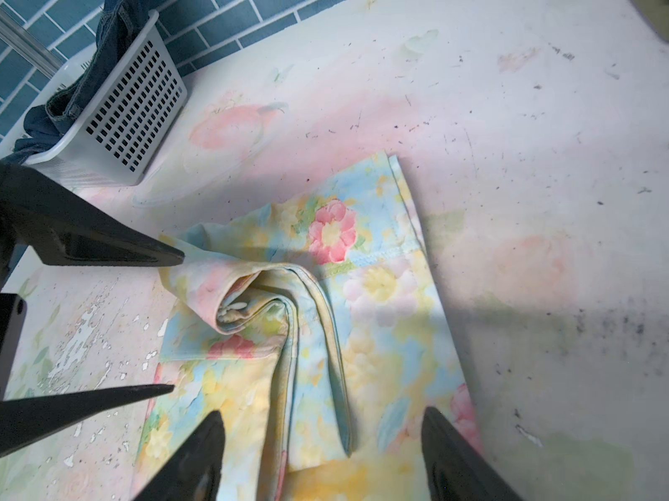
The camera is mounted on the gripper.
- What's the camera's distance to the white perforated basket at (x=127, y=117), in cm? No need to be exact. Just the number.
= 40
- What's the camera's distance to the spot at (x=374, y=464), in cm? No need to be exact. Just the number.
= 15
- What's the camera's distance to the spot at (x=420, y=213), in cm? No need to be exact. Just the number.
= 22
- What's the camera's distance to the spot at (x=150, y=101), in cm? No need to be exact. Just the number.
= 43
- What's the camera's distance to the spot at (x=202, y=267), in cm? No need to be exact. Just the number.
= 19
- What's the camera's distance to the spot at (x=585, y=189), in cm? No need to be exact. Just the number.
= 19
